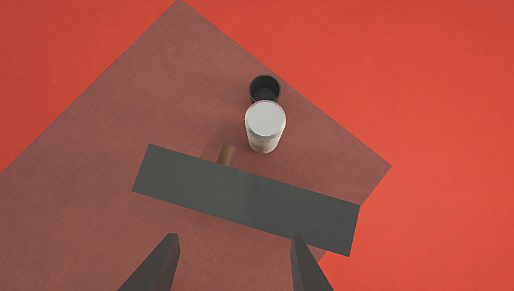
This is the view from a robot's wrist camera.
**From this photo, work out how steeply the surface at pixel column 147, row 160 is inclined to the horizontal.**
0 degrees.

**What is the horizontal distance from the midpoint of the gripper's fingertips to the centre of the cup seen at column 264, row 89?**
19.3 cm.

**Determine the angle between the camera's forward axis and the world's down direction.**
10 degrees.

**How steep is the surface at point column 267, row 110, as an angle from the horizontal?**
0 degrees.

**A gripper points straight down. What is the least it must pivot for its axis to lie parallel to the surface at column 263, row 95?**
90 degrees.

